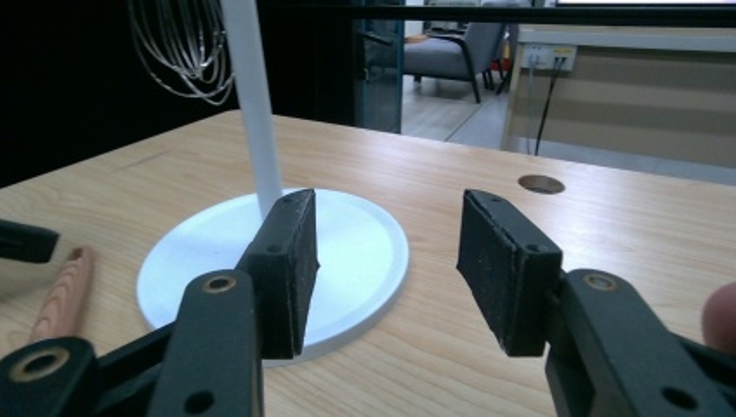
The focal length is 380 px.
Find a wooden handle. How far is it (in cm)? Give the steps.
Location: (58, 320)
Endpoints: (51, 291), (82, 304)
Size in the image = sqrt((82 - 51)**2 + (304 - 291)**2) = 34 px
True size ~ 2.2 cm
Depth = focal length * true size / size in the image = 380 * 2.2 / 34 = 24.6 cm
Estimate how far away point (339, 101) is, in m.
1.547
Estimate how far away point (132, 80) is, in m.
1.171
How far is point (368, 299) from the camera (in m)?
0.256
